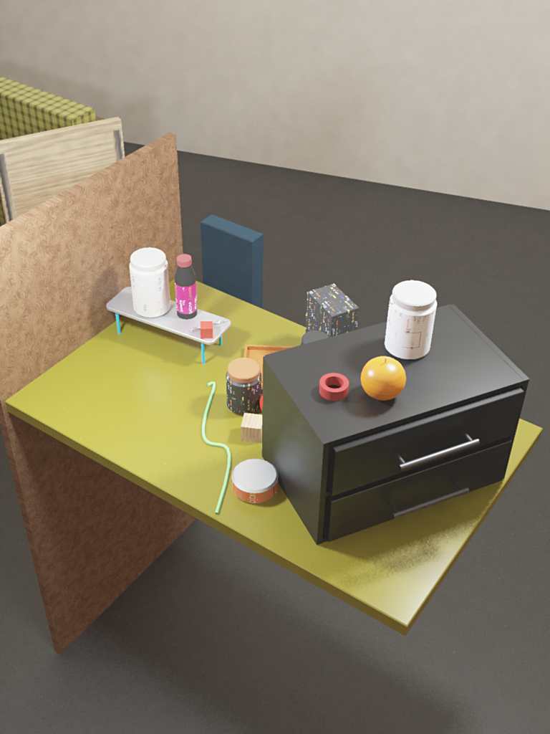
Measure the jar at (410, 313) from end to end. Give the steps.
True size ≈ 13.5 cm
Edges: (404, 358), (416, 281)
Apparent size = √((416 - 404)² + (358 - 281)²) = 78 px
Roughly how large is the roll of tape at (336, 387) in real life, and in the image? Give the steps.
True size ≈ 4.7 cm
Edges: (319, 387), (348, 387)
Apparent size = 348 - 319 = 29 px
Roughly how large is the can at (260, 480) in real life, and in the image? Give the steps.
True size ≈ 8.3 cm
Edges: (232, 480), (278, 480)
Apparent size = 278 - 232 = 46 px
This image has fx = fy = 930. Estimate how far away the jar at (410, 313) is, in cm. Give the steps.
Depth = focal length · true size / apparent size = 930 · 13.5 / 78 = 161.0 cm
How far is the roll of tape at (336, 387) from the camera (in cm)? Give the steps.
Depth = focal length · true size / apparent size = 930 · 4.7 / 29 = 150.7 cm
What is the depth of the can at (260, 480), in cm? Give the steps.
Depth = focal length · true size / apparent size = 930 · 8.3 / 46 = 167.8 cm
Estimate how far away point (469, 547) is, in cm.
275.2
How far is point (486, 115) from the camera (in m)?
4.09
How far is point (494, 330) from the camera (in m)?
3.57
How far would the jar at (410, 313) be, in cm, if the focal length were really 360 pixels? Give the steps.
Depth = focal length · true size / apparent size = 360 · 13.5 / 78 = 62.3 cm
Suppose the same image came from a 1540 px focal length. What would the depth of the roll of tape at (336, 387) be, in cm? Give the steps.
Depth = focal length · true size / apparent size = 1540 · 4.7 / 29 = 249.6 cm
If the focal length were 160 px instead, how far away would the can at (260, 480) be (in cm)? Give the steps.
Depth = focal length · true size / apparent size = 160 · 8.3 / 46 = 28.9 cm
